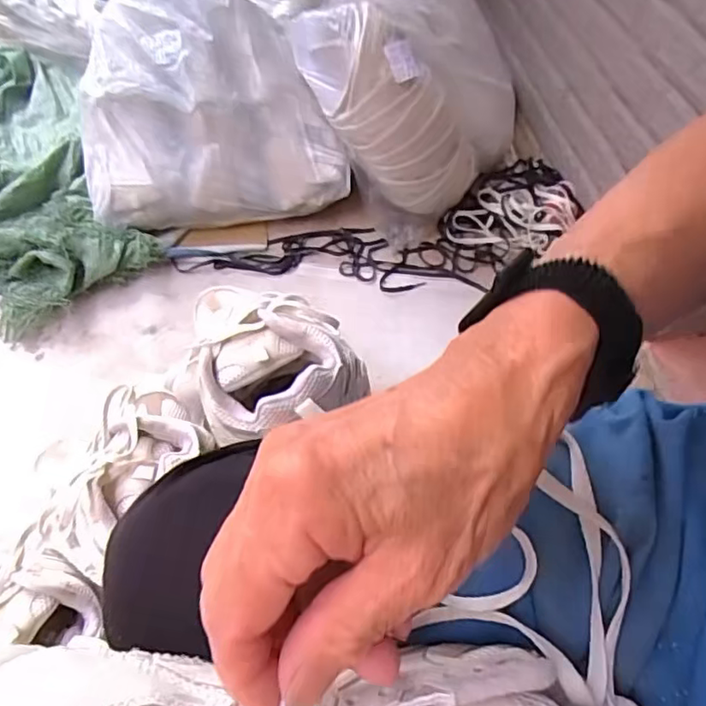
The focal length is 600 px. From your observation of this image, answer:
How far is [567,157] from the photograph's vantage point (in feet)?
3.43

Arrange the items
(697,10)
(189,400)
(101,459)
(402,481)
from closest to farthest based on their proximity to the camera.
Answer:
(402,481)
(101,459)
(189,400)
(697,10)

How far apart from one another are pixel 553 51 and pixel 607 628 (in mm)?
1108

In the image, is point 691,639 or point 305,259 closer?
point 691,639

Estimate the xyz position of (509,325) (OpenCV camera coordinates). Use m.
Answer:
(0.050, -0.009, 0.190)

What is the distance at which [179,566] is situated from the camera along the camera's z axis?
0.24 metres

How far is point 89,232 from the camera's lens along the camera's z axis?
923 mm

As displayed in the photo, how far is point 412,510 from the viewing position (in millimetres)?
154

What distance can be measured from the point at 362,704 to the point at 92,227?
918 mm

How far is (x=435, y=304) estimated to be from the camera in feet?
3.02

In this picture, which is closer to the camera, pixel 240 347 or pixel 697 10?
pixel 240 347

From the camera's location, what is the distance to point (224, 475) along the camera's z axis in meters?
0.27

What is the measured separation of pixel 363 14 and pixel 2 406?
29.73 inches

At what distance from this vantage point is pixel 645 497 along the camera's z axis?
0.27m

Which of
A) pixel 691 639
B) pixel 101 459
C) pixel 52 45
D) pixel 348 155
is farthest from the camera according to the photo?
pixel 52 45

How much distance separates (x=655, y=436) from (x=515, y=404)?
0.546 feet

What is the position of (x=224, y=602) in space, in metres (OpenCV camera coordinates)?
(-0.034, 0.066, 0.156)

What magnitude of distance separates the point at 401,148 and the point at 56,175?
1.948 ft

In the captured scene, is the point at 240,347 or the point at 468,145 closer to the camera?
the point at 240,347

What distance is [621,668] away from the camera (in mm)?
253

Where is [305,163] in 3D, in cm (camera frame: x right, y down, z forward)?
(-7.7, -30.8, 98.1)

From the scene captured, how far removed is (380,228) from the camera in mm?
1009

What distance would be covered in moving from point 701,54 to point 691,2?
0.06m
